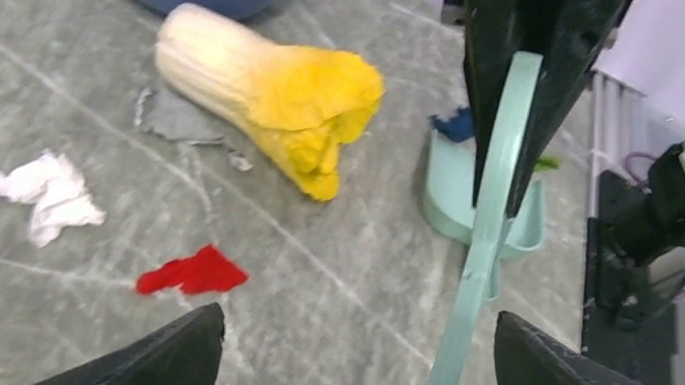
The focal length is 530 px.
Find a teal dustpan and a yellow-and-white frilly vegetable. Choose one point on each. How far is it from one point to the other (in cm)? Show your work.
Teal dustpan: pixel (483, 195), depth ≈ 18.5 cm
Yellow-and-white frilly vegetable: pixel (272, 86), depth ≈ 43.9 cm
Offset across the image ≈ 17.3 cm
Depth offset = 43.9 - 18.5 = 25.4 cm
Total distance = √(offset across the image² + depth offset²) = √(17.3² + 25.4²) = 30.7 cm
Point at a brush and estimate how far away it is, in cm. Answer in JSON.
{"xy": [483, 242], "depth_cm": 18.2}
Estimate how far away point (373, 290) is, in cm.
48.3
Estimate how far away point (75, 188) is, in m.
0.40
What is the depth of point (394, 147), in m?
0.57
